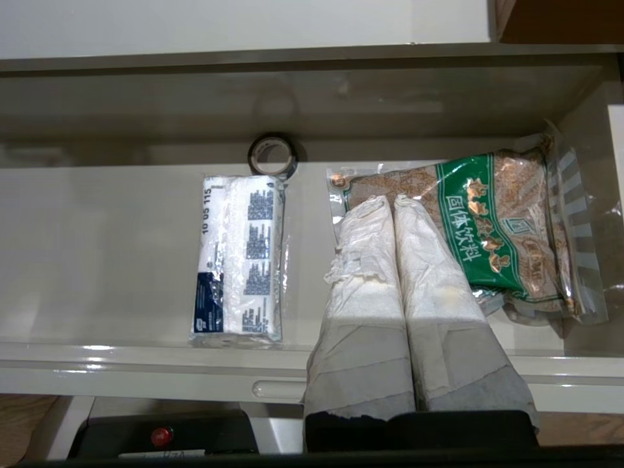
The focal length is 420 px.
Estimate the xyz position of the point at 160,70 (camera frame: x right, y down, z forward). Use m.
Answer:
(-0.136, -0.148, 0.395)

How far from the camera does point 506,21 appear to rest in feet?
0.968

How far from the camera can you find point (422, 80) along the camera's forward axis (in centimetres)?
38.0

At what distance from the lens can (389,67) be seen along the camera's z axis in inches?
14.26

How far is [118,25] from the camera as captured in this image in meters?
0.377

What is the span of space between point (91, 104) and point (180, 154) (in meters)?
0.119

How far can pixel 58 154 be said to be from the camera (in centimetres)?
60.2

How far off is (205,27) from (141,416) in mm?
522

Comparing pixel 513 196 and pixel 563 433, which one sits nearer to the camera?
pixel 513 196

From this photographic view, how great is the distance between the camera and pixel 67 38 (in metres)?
0.382

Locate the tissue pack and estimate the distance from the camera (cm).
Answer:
(240, 257), 47.7 cm

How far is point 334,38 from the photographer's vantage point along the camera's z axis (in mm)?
340

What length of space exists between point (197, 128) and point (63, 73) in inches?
5.79

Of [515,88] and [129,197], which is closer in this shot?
[515,88]

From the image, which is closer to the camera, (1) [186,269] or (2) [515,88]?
(2) [515,88]

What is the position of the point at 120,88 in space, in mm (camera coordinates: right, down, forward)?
(-186, -143, 431)

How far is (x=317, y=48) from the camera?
34.3 cm

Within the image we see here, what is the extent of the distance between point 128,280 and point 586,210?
52.6cm
